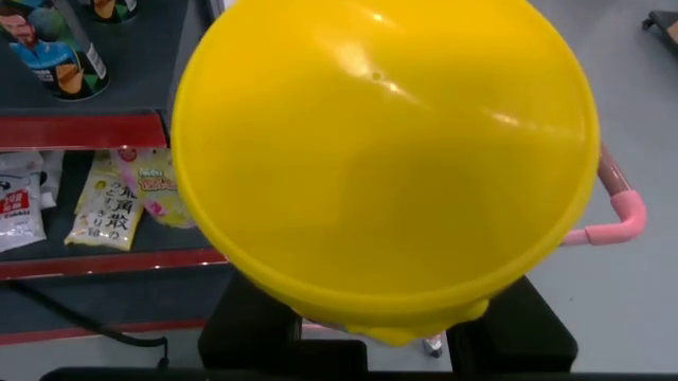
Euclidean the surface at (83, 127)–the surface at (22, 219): 0.50 m.
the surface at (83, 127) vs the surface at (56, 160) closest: The surface at (83, 127).
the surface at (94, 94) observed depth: 0.41 m.
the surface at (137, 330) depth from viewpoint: 1.06 m.
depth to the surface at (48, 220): 0.76 m.
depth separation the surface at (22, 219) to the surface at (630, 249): 0.69 m.
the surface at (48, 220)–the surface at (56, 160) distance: 0.15 m.
